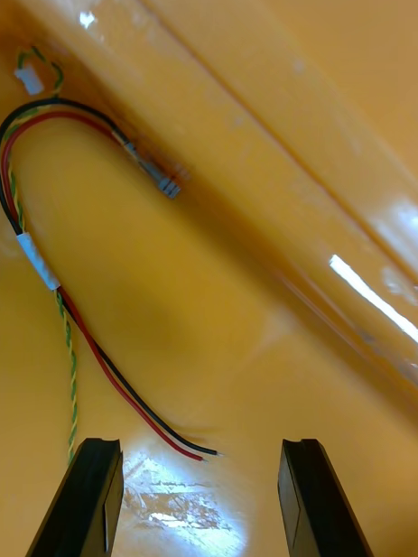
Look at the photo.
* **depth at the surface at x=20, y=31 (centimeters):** 11.9
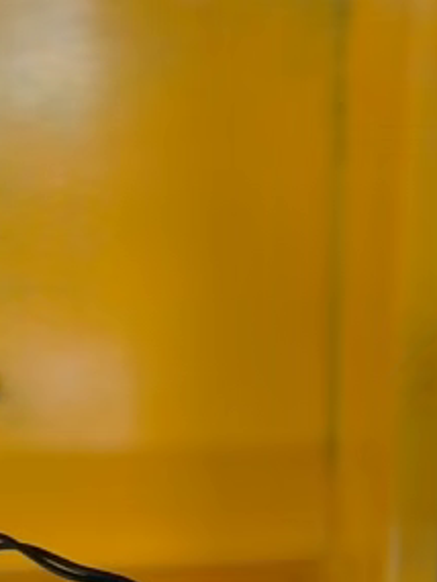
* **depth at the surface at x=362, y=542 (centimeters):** 26.0
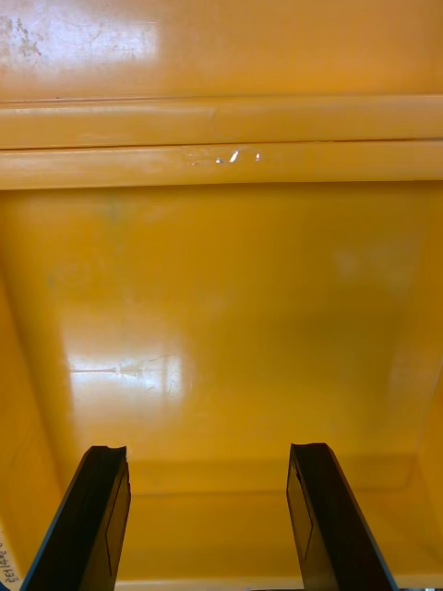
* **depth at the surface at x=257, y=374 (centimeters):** 26.2
